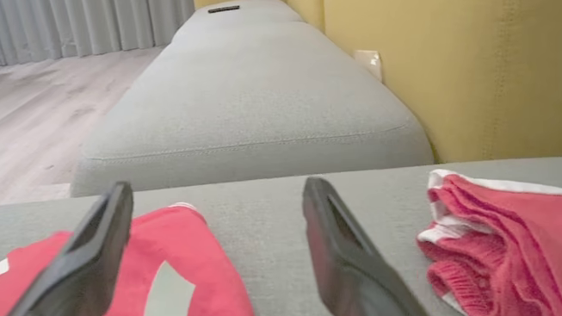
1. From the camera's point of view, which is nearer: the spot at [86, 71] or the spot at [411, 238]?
the spot at [411, 238]
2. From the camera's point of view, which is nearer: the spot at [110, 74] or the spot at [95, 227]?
the spot at [95, 227]
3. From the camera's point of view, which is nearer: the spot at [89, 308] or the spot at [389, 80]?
the spot at [89, 308]
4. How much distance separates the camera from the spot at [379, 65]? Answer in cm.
approx. 92.9 cm
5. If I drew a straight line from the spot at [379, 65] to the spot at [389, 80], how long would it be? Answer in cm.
approx. 7.1 cm
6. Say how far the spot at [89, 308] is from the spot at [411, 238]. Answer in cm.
approx. 27.6 cm
